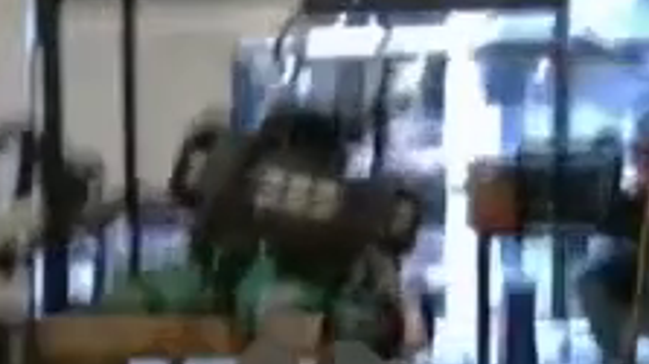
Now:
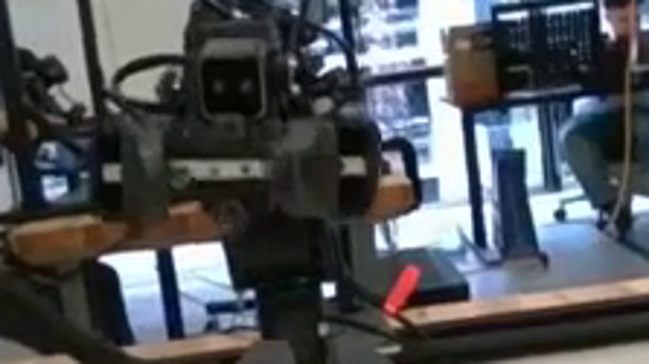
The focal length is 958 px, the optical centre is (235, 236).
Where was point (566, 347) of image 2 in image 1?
out of view
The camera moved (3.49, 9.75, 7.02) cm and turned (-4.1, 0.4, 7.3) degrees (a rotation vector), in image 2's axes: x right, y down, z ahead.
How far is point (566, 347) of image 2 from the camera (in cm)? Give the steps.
In image 1: out of view, so can't triangulate
Depth ≈ 77.0 cm
